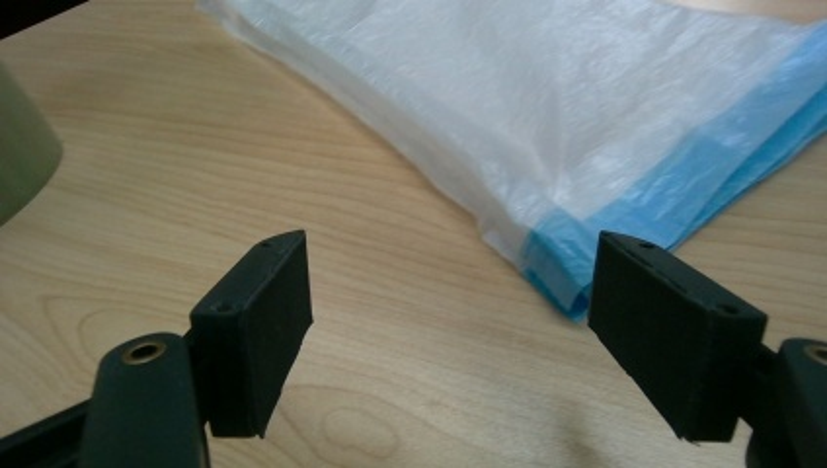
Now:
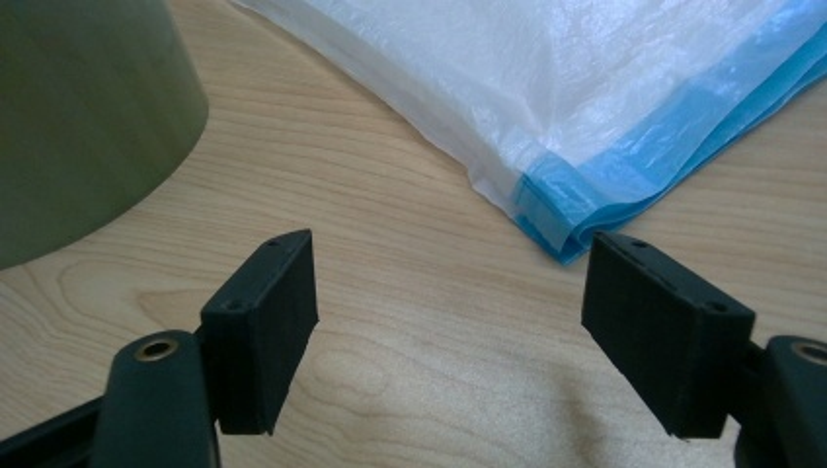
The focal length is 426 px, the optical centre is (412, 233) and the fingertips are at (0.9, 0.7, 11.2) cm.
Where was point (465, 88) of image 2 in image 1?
[474, 141]
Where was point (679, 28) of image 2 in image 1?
[686, 73]
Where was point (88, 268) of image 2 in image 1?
[106, 317]
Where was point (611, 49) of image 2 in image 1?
[619, 95]
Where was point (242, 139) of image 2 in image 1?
[257, 185]
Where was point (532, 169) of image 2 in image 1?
[539, 226]
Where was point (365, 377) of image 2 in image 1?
[375, 438]
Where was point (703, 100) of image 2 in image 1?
[712, 150]
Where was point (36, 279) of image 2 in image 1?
[57, 329]
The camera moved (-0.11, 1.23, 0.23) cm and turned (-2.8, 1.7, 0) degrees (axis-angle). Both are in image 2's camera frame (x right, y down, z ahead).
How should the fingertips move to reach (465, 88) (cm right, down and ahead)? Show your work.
Same point in image 1: (474, 141)
Lens distortion: small
Without the rotation = (474, 141) rotated by (2.8, -1.7, 0) degrees = (462, 119)
Shift in y = 119 - 88 = 31 px
Pixels from centre = 119 - 233 = -114 px
Depth = (focal length * move down - pixels from centre * move ahead) / shift = (426 * 1.23 - (-114) * 0.23) / 31 = (523.98 - (-26.22)) / 31 = 550.2 / 31 = 17.7 cm
Right of the camera = (x - centre x) * depth / focal length = (465 - 412) * 17.7 / 426 = 2.2 cm
Down from the camera = (y - centre y) * depth / focal length = (88 - 233) * 17.7 / 426 = -6.0 cm
From the fingertips = (right, down, depth) - fingertips = (2.2, -6.0, 17.7) - (0.9, 0.7, 11.2) = (1.3, -6.7, 6.5) cm
Between the fingers? no
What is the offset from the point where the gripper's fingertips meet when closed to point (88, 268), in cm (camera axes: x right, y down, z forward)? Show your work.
Same point in image 1: (106, 317)
Lens distortion: small
Without the rotation = (106, 317) rotated by (2.8, -1.7, 0) degrees = (89, 297)
Shift in y = 297 - 268 = 29 px
Pixels from centre = 297 - 233 = 64 px
Depth = (focal length * move down - pixels from centre * move ahead) / shift = (426 * 1.23 - 64 * 0.23) / 29 = (523.98 - 14.72) / 29 = 509.26 / 29 = 17.6 cm
Right of the camera = (x - centre x) * depth / focal length = (88 - 412) * 17.6 / 426 = -13.4 cm
Down from the camera = (y - centre y) * depth / focal length = (268 - 233) * 17.6 / 426 = 1.4 cm
From the fingertips = (right, down, depth) - fingertips = (-13.4, 1.4, 17.6) - (0.9, 0.7, 11.2) = (-14.3, 0.7, 6.4) cm
Between the fingers? no
